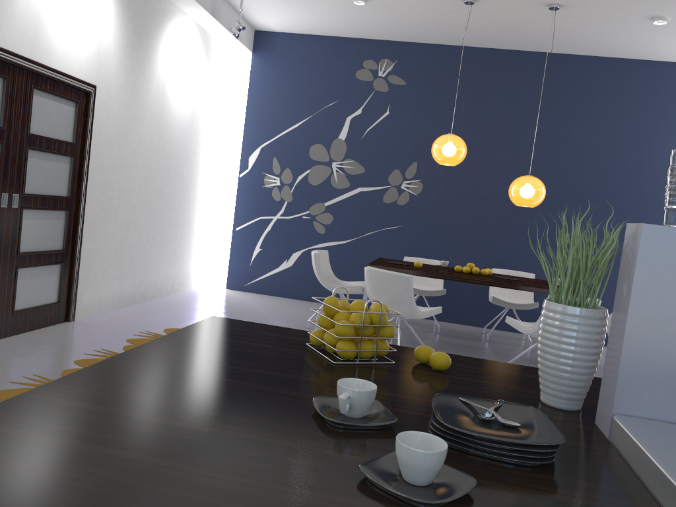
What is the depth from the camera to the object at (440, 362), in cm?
159.1
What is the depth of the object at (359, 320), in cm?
157.2
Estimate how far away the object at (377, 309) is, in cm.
164.6
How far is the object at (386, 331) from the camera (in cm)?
161.2
